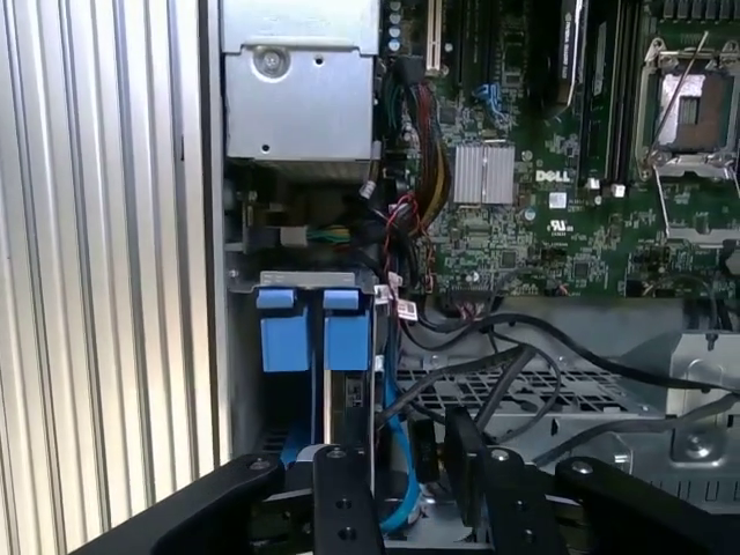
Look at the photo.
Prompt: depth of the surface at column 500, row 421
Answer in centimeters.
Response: 28.9

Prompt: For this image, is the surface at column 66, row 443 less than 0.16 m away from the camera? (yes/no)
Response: No.

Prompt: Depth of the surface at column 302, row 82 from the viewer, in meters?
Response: 0.193

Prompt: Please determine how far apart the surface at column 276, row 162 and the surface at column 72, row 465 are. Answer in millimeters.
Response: 336

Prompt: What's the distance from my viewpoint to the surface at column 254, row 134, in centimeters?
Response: 19.5

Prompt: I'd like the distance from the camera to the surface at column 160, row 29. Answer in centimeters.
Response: 33.9

